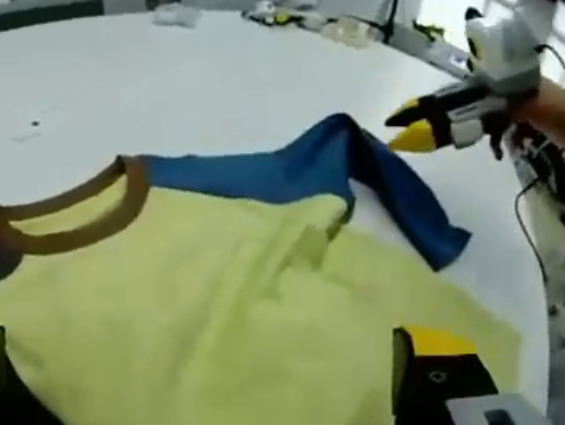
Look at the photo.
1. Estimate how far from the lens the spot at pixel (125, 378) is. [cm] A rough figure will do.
13
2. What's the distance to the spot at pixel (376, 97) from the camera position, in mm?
678
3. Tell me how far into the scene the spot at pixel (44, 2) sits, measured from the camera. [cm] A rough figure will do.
128
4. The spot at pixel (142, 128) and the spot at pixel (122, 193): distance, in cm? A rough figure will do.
12
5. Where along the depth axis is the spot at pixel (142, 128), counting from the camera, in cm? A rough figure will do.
33
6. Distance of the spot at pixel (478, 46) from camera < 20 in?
Yes.
